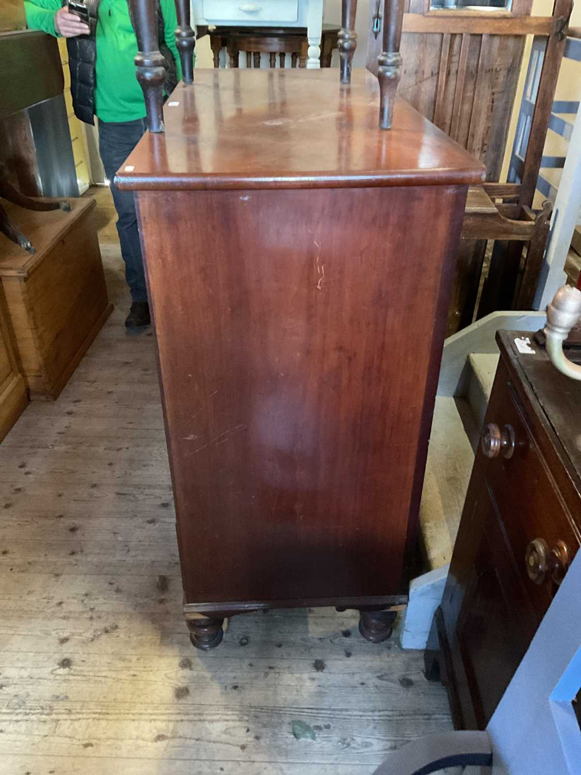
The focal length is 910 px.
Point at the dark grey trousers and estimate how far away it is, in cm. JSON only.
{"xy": [124, 201], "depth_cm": 368.2}
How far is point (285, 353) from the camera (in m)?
2.009
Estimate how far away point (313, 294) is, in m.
1.947
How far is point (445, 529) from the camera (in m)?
2.557
